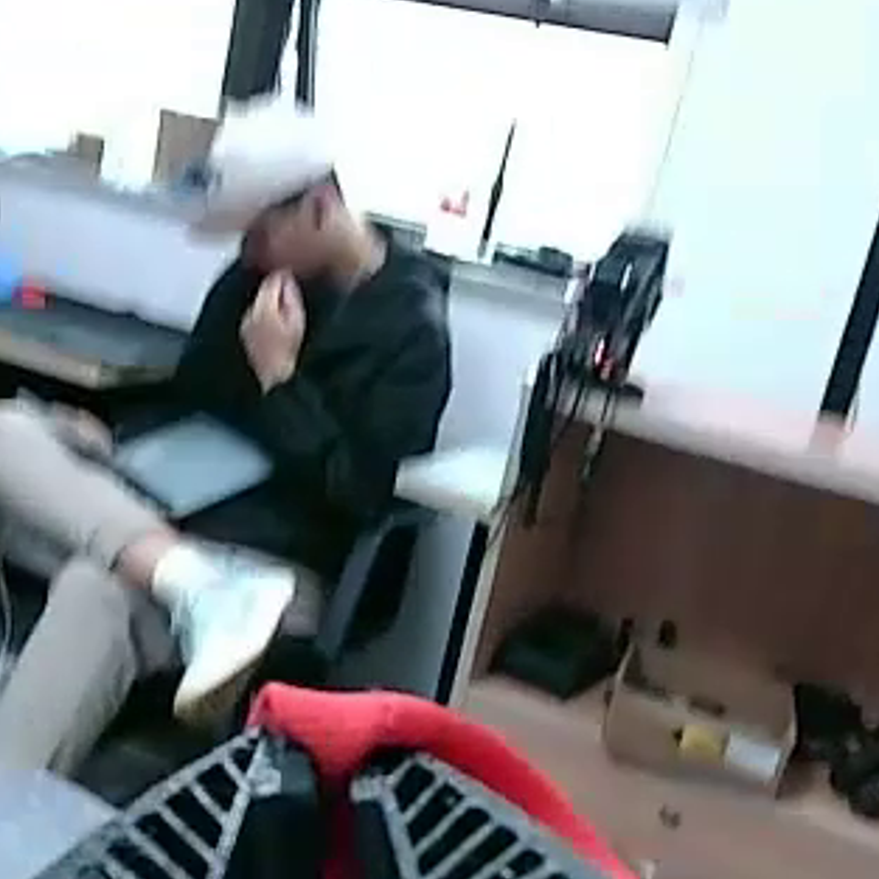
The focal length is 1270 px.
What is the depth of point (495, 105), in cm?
201.5
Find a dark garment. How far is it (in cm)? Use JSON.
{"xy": [363, 402], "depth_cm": 168.4}
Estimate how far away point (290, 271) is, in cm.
171.0
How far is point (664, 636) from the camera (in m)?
1.436
